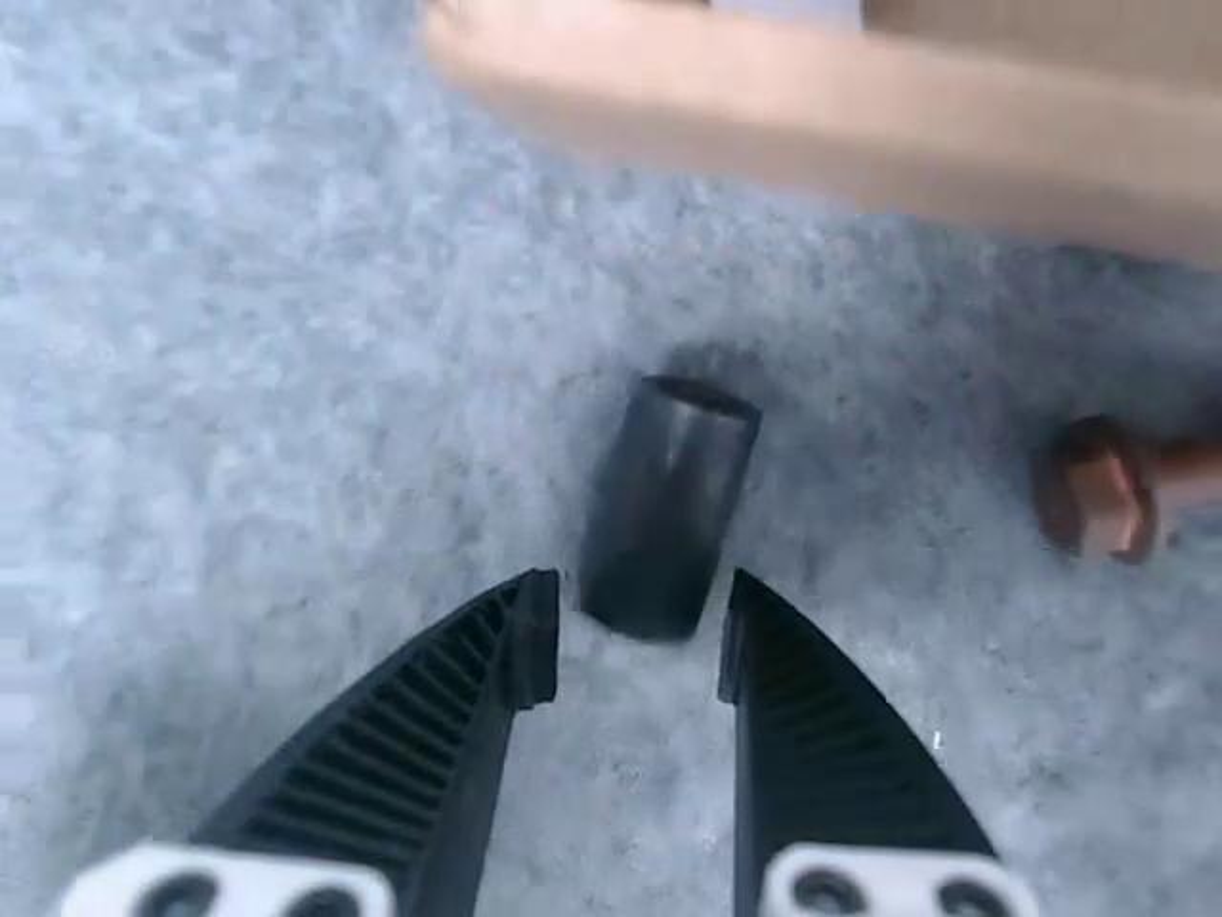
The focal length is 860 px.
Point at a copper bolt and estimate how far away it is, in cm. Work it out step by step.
Location: (1108, 488)
Opposite edges: (1112, 555), (1137, 436)
Apparent size = √((1137 − 1112)² + (555 − 436)²) = 122 px
Real size ≈ 1.6 cm
Distance from the camera = focal length × real size ÷ apparent size = 860 × 1.6 ÷ 122 = 11.3 cm
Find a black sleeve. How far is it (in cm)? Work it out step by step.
Location: (665, 501)
Opposite edges: (621, 634), (700, 380)
Apparent size = √((700 − 621)² + (634 − 380)²) = 266 px
Real size ≈ 3.7 cm
Distance from the camera = focal length × real size ÷ apparent size = 860 × 3.7 ÷ 266 = 12.0 cm
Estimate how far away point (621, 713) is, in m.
0.138
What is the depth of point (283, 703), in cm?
14.3
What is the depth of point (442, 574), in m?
0.134
